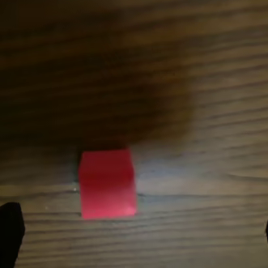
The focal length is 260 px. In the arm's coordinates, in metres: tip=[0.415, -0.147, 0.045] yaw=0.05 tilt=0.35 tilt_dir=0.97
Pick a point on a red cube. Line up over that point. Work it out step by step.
Red cube: at (108, 184)
Where the gripper would land: (133, 188)
Offset right in the image ≈ -0.012 m
Offset up in the image ≈ 0.003 m
Image right, in the arm's axes = (cos(yaw), sin(yaw)) = (cos(0.05), sin(0.05)) = (0.999, 0.050)
Image up, in the arm's axes = (-sin(yaw), cos(yaw)) = (-0.050, 0.999)
Move = offset right × image right + offset up × image up = -0.012 × (0.999, 0.050) + 0.003 × (-0.050, 0.999) = (-0.012, 0.002) m
Target = tip + move = (0.415, -0.147) + (-0.012, 0.002) = (0.403, -0.145) m
Distance to move = √((-0.012)² + 0.002²) = 0.012 m
Lined up before moving (within 0.02 m)? 0.012 < 0.02, so yes
